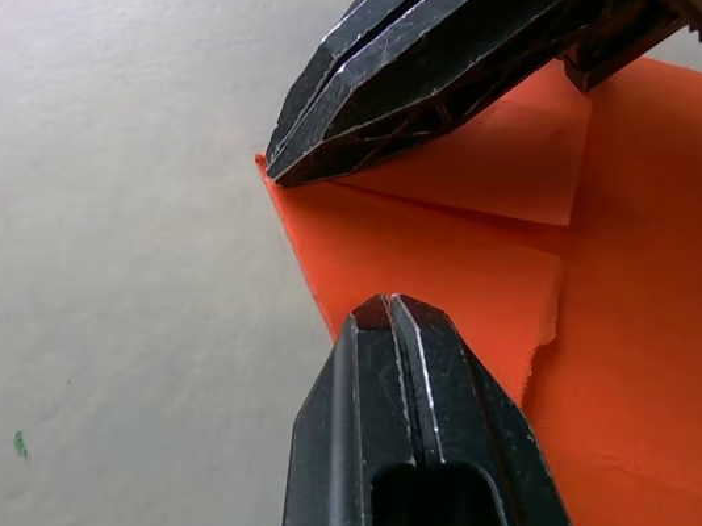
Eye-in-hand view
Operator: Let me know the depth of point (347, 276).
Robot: 10.7 cm from the camera.
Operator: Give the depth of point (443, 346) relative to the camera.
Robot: The camera is 7.2 cm from point (443, 346).
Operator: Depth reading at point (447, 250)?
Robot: It's roughly 11.1 cm from the lens.
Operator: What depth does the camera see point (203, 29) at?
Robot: 14.8 cm from the camera.
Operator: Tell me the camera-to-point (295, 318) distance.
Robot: Its depth is about 10.3 cm.
